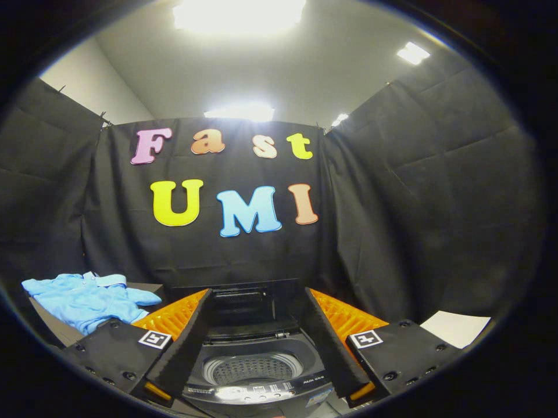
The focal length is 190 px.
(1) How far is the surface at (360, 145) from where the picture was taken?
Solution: About 113.4 centimeters.
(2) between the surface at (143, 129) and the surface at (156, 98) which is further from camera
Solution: The surface at (156, 98).
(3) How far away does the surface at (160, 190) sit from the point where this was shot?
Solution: About 94.0 centimeters.
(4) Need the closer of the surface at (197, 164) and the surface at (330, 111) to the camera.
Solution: The surface at (197, 164).
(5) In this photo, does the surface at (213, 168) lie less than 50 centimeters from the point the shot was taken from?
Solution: Nope.
